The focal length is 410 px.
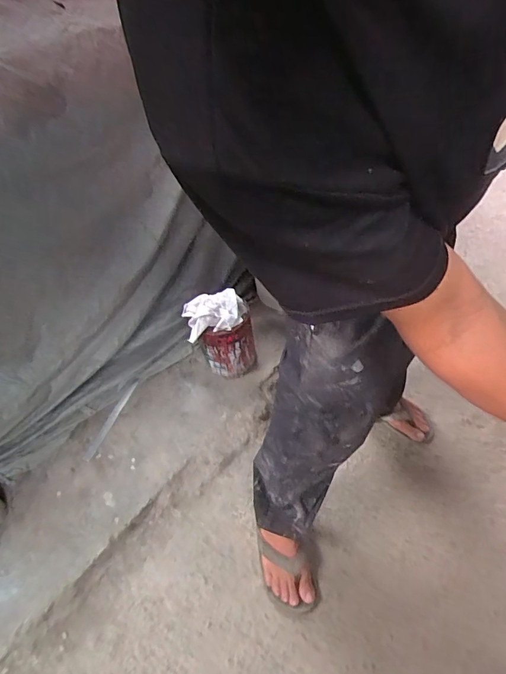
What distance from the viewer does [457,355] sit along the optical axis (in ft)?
1.168

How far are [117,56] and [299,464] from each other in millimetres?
1042

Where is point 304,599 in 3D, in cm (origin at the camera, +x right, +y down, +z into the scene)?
(10.8, 54.5, 85.8)

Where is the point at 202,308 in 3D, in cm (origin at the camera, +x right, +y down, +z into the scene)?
(-13.6, -7.7, 110.8)

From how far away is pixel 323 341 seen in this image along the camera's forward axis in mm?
532

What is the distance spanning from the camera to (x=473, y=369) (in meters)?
0.357

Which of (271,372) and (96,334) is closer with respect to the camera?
(96,334)

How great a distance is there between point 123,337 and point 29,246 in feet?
1.105

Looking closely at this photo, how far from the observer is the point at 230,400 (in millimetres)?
1188

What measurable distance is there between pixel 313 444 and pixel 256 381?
0.549 metres

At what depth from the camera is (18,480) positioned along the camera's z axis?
102.3 cm

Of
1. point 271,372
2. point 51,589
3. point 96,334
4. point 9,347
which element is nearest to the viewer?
point 51,589

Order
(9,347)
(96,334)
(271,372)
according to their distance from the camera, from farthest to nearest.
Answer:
(271,372) > (96,334) > (9,347)

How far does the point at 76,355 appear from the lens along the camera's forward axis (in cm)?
112.5

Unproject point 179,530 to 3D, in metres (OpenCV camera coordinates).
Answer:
(-0.176, 0.462, 0.988)

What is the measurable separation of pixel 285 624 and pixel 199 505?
316 mm

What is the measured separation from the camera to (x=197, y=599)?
0.891 metres

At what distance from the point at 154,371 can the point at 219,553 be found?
22.10 inches

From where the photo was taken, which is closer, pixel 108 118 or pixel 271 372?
pixel 108 118

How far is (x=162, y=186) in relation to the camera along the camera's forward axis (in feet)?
3.848

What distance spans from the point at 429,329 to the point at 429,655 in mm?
796

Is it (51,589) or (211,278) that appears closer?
(51,589)

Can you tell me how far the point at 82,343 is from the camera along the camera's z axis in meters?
1.146
